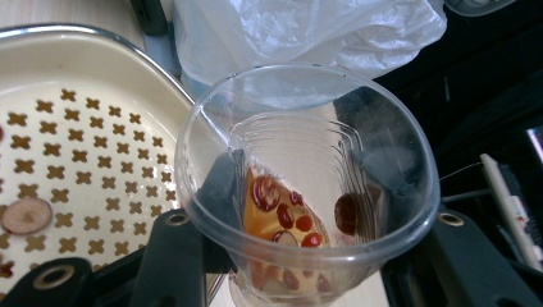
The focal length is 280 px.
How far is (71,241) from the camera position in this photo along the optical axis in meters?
0.123

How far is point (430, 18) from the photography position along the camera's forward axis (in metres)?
0.229

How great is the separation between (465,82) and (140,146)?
1.809 metres

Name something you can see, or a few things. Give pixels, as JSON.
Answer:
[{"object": "clear plastic cup", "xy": [307, 186]}]

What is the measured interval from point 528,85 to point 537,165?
0.448 metres

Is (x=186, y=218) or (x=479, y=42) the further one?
(x=479, y=42)

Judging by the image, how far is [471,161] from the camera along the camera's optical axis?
172.0 centimetres

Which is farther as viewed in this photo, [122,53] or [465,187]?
[465,187]

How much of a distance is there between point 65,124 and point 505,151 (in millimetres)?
2050

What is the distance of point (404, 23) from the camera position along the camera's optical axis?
0.728 feet

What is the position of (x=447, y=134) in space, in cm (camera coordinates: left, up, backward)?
(-120.0, 12.4, -188.2)

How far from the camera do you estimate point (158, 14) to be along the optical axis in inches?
11.22

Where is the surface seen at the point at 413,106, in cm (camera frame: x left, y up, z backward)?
(-87.0, 28.5, -170.1)

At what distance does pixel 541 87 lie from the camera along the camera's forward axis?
149.2cm

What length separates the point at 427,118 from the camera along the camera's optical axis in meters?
1.785

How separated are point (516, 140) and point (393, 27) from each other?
6.071ft

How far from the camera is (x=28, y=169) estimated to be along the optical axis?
121 mm

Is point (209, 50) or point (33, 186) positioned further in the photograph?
point (209, 50)
